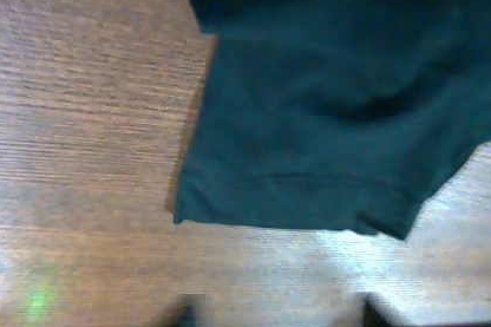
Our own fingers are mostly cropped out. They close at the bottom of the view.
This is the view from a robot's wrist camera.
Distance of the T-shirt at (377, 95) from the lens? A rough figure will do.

162 mm.

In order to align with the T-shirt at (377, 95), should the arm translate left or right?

Right.

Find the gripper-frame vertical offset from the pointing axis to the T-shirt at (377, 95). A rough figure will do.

Up by 32 mm.

